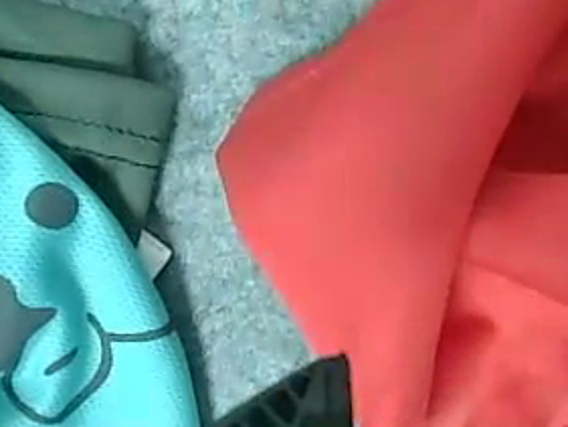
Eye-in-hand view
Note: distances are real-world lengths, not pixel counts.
d(the spot at 292,282, the spot at 120,387)	6 cm.
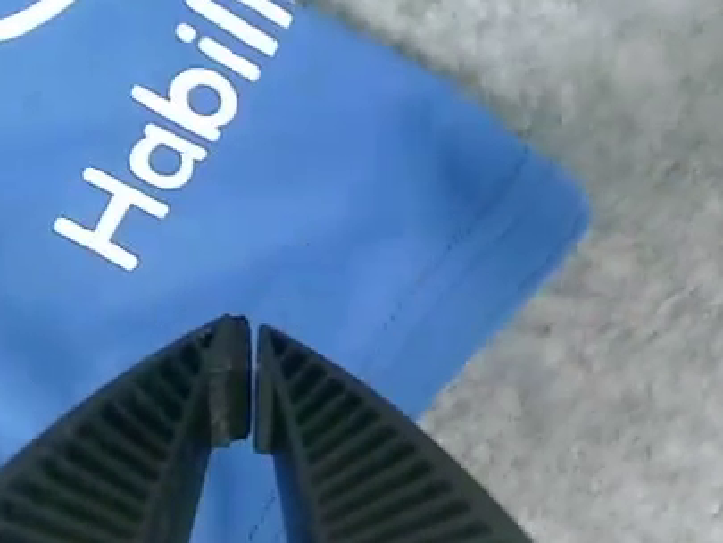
d(the spot at 406,488, the spot at 363,261)	9 cm.
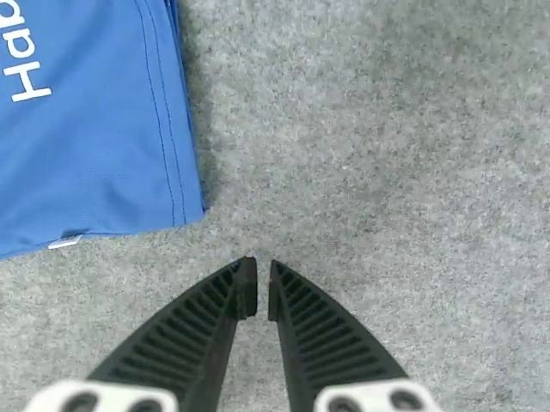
d(the spot at 76,390, the spot at 418,324)	24 cm.
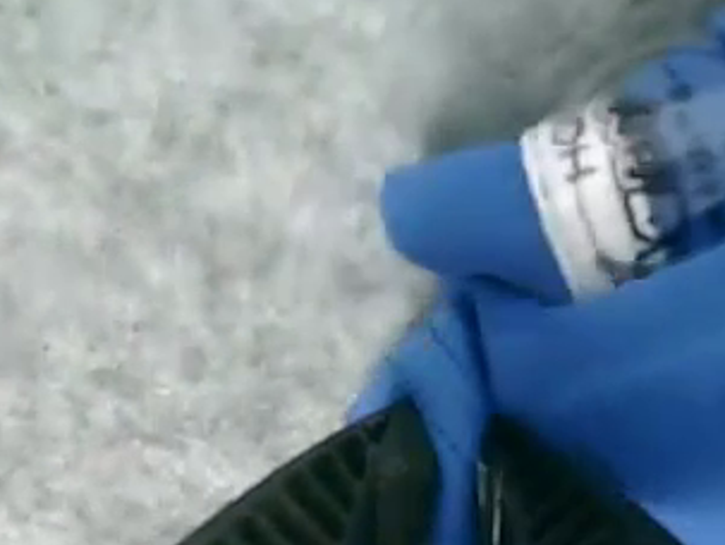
d(the spot at 376,541, the spot at 474,151)	4 cm.
